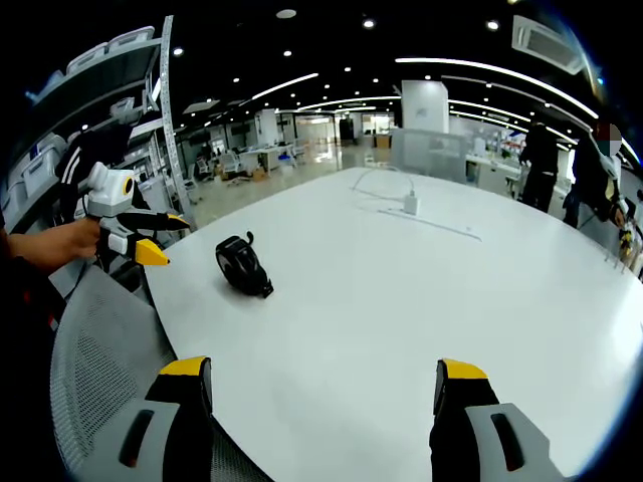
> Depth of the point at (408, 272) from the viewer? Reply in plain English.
It's roughly 34.8 cm from the lens.
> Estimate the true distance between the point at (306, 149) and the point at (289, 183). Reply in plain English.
That's roughly 196.1 cm.
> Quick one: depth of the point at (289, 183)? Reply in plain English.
Depth: 368.2 cm.
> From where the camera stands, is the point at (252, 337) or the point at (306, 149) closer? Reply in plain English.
That's the point at (252, 337).
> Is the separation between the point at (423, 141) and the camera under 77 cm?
no
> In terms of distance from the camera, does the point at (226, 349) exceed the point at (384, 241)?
no
